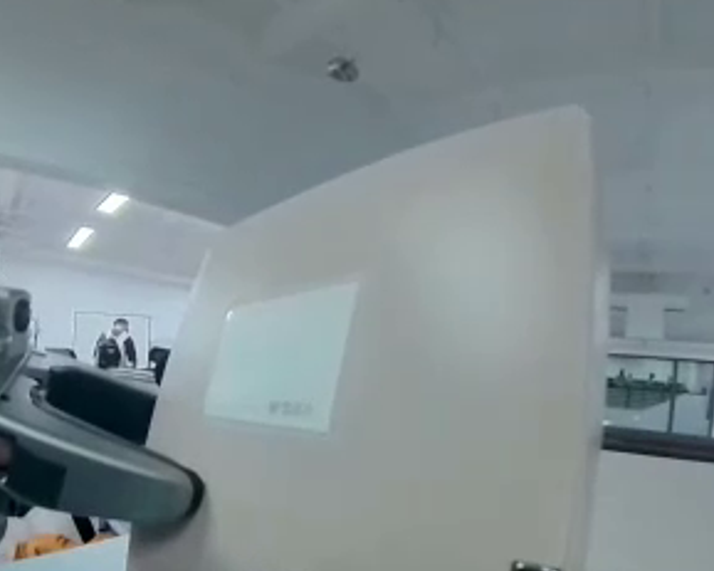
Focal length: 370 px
Find the depth of the spot at (258, 152). No need to be exact. Tell me briefly.
Maybe 10 ft.
Identify the one closer to the camera: the spot at (189, 194) or the spot at (517, 372). Answer in a sentence.
The spot at (517, 372) is nearer.
Looking at this photo, is the spot at (389, 515) or the spot at (544, 515) farther from where the picture was taken? Answer in a sentence.
The spot at (389, 515) is the farther one.
Camera distance of the spot at (235, 77)? No need to be exact. Tell me briefly.
Depth: 9 ft.
Say the depth of the spot at (675, 198). No need to be exact. Answer in a sentence.
I'd say 11 ft.
